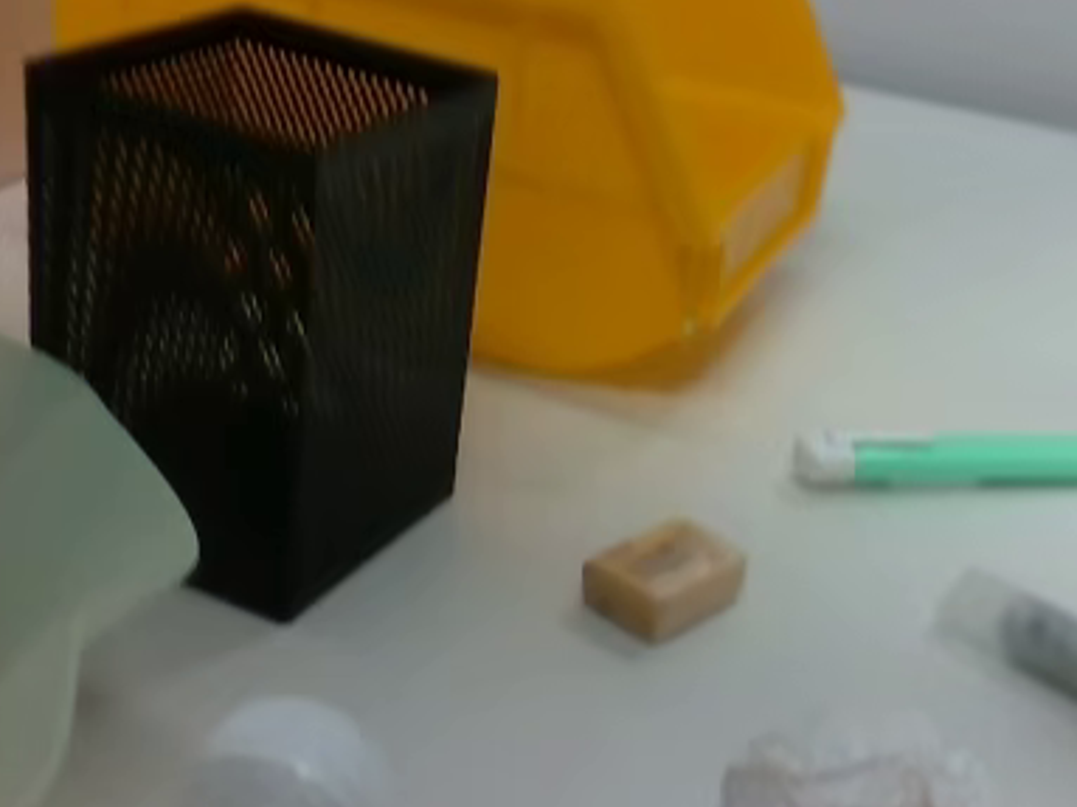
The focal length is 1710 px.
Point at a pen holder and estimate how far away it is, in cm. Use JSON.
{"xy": [262, 307], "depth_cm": 33.9}
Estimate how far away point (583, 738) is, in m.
0.34
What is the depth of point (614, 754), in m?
0.34
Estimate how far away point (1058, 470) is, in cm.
45.8
